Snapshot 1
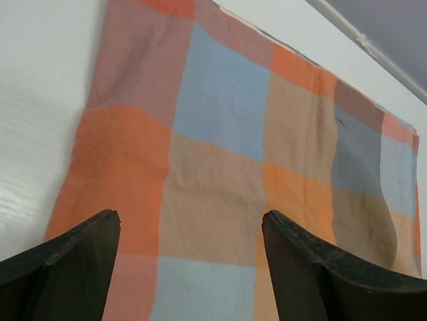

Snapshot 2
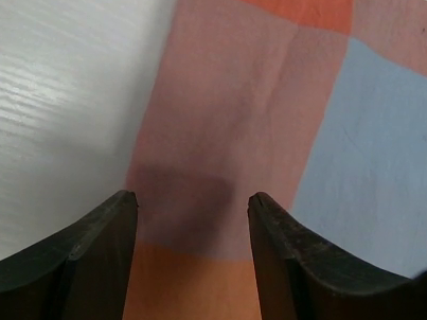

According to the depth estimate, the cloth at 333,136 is 19 centimeters from the camera.
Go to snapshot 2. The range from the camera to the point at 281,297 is 9 centimeters.
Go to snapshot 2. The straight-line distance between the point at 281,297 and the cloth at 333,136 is 12 centimeters.
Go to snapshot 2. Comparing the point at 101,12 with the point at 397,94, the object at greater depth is the point at 397,94.
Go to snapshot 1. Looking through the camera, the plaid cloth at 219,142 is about 31 centimeters away.
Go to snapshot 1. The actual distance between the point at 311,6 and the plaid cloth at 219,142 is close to 26 centimeters.
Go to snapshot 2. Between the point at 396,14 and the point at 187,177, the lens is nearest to the point at 187,177.
